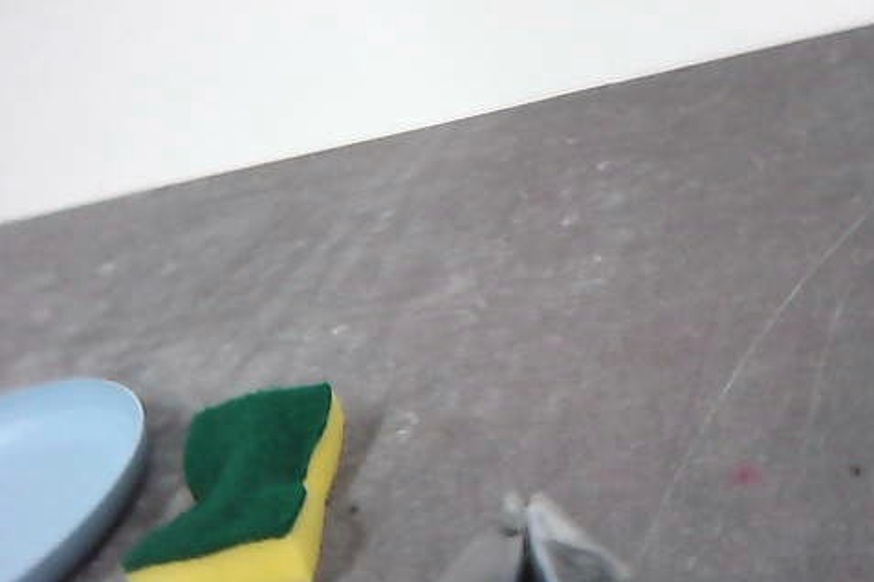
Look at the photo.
Prompt: Report fingertip-to-plate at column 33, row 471 range.
Response: approx. 40.1 centimetres

